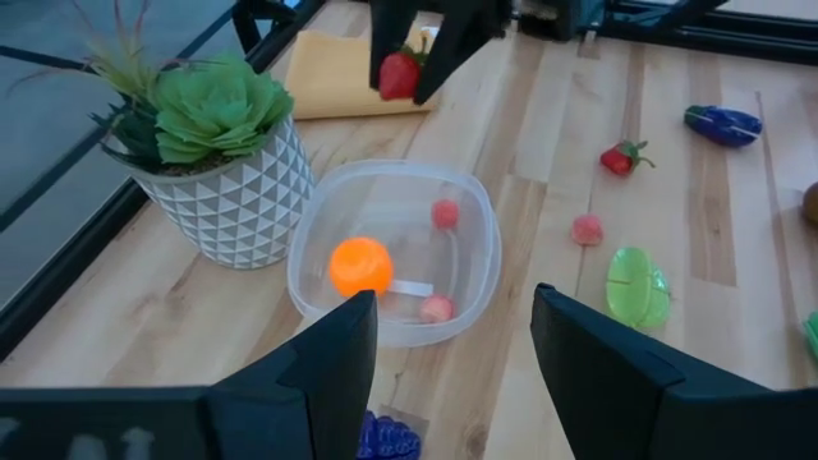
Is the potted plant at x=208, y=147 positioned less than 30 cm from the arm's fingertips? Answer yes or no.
yes

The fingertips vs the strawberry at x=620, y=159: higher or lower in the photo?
lower

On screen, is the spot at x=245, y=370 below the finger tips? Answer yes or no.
yes

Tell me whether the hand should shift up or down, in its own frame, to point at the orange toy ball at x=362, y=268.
down

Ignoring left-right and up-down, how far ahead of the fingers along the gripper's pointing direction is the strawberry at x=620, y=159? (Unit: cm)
around 33.2 cm

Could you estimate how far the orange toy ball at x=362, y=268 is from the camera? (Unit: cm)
around 33.2 cm

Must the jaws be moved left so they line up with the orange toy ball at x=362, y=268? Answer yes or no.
yes

